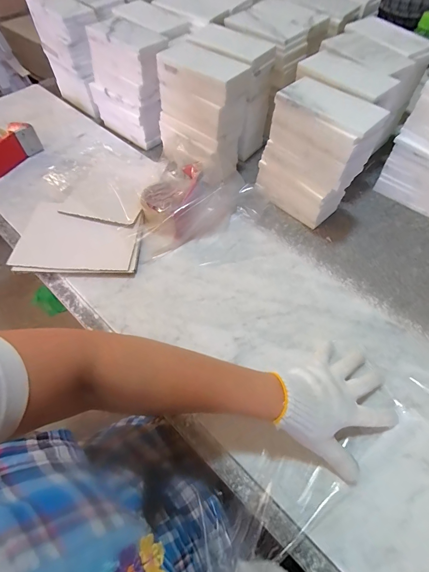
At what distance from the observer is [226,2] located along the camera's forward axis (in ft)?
2.837

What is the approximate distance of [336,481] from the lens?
36.6cm

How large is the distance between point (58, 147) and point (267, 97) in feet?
1.599

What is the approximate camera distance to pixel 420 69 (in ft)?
1.967

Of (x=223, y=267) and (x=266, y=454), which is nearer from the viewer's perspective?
(x=266, y=454)

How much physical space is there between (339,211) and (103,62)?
1.872 feet

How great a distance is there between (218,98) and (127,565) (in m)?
0.601

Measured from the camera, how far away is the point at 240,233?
57.2cm

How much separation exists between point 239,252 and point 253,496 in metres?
0.353

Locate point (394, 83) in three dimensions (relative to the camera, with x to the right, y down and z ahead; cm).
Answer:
(30.5, -34.4, 53.5)

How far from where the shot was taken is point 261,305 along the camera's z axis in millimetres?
495

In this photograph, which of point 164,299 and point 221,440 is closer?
point 221,440

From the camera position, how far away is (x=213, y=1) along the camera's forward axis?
0.843m

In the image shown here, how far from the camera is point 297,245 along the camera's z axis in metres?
0.576

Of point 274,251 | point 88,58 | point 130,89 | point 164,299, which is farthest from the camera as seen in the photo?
point 88,58

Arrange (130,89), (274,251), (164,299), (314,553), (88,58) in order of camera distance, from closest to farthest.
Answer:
(314,553) → (164,299) → (274,251) → (130,89) → (88,58)

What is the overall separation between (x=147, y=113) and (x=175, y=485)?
677mm

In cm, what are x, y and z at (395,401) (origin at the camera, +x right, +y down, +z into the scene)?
(23.5, 15.1, 41.1)

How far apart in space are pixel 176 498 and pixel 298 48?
81.4 cm

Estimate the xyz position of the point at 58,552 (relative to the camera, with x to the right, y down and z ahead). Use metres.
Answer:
(-0.074, 0.126, 0.149)

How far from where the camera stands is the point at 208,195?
1.760 feet

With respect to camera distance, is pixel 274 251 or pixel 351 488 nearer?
pixel 351 488

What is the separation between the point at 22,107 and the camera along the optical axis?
2.689ft
